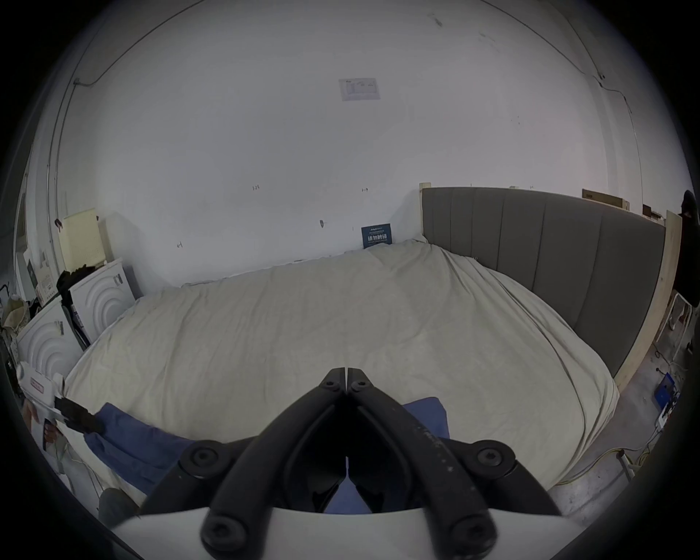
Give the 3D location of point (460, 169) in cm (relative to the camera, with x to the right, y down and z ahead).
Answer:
(71.4, -71.9, 109.2)

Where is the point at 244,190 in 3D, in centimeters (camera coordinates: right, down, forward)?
(-60.3, -51.2, 100.7)

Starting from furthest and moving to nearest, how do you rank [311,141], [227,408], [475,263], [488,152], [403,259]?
[488,152], [311,141], [403,259], [475,263], [227,408]

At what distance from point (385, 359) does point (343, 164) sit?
102.9cm

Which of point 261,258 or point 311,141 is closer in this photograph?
point 311,141

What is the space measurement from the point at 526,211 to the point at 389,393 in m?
0.542

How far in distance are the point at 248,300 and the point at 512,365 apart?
0.816 m

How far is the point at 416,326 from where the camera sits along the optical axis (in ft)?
1.485

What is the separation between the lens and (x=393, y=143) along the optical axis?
3.296 ft

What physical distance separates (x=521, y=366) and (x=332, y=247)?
3.525ft

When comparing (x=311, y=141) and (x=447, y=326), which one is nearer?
(x=447, y=326)

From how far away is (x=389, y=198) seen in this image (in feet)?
3.703

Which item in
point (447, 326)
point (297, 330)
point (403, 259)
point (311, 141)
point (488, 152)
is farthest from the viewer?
point (488, 152)

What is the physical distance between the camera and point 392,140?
0.999 metres

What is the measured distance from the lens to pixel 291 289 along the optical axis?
75.8 centimetres

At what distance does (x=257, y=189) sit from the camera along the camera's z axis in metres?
1.017

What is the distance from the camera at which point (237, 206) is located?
3.395 feet

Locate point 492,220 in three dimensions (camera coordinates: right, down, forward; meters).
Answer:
(0.447, -0.190, 0.537)

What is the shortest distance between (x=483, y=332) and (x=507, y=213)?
1.154 ft

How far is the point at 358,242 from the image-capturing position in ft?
3.953

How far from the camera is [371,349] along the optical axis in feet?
1.369

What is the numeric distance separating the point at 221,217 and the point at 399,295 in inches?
43.06
